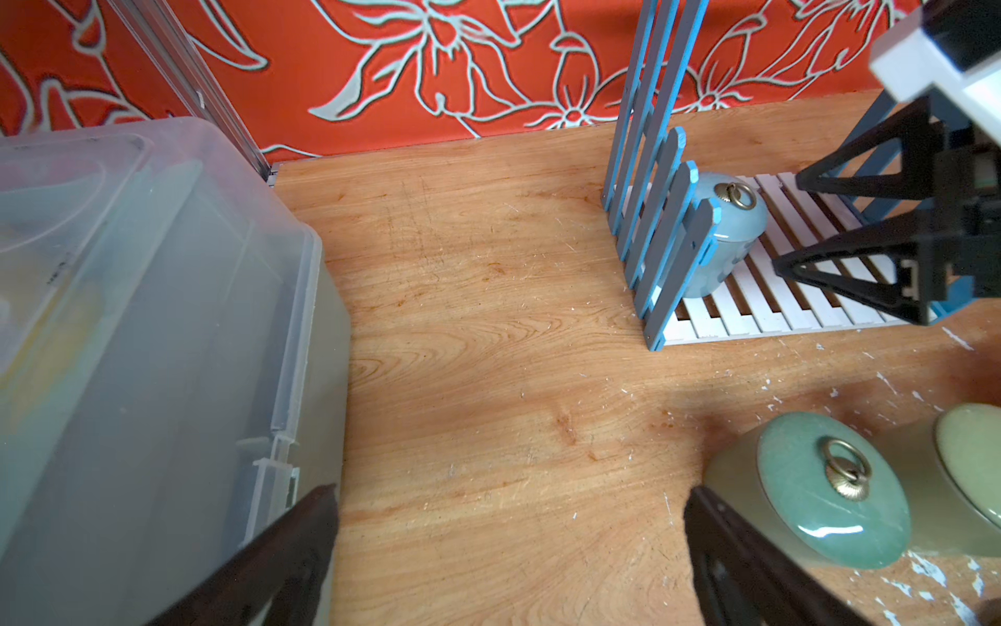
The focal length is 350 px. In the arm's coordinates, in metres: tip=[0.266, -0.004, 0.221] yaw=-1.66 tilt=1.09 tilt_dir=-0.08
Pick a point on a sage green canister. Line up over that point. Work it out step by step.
Sage green canister: at (808, 481)
Spot straight below the gripper: (512, 546)
Gap right in the picture ≈ 0.173 m
Gap up in the picture ≈ 0.024 m
Picture right, in the arm's axes = (cos(yaw), sin(yaw)) = (cos(-1.66), sin(-1.66)) = (-0.089, -0.996)
Picture up, in the arm's axes = (-sin(yaw), cos(yaw)) = (0.996, -0.089)
Move = gap right × picture right + gap up × picture up = 0.173 × (-0.089, -0.996) + 0.024 × (0.996, -0.089) = (0.009, -0.174) m
Goal = tip + move = (0.266, -0.004) + (0.009, -0.174) = (0.275, -0.178) m
Distance to move = √(0.009² + (-0.174)²) = 0.174 m
Lined up already (within 0.02 m)? 0.174 ≥ 0.02, so no
